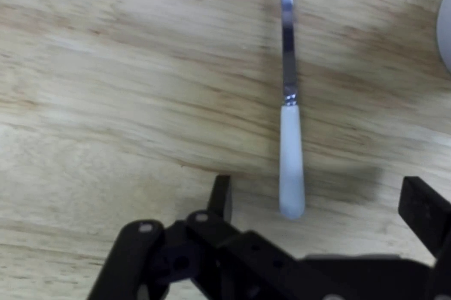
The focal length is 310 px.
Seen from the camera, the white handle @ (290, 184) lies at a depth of 0.158 m.
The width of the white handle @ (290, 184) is 0.011 m.
